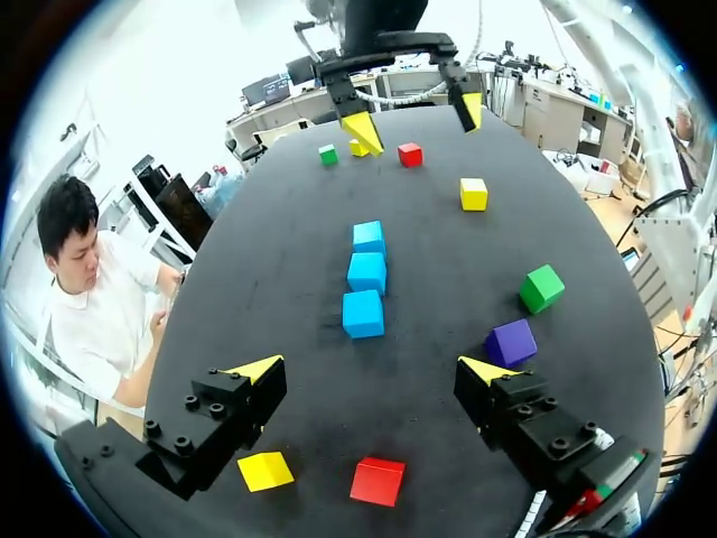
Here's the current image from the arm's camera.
Point <370, 293> is how far from the camera?
19.7cm.
Quick one: depth of point <550, 178>?
28.9cm.
Could you estimate how far point <380, 419> is from the camera?
16.0cm.
point <390, 228> further from lens than point <303, 87>
Return a boolean.
False
Which has the larger distance to the camera, point <326, 118> or point <486, 177>?
Point <326, 118>.
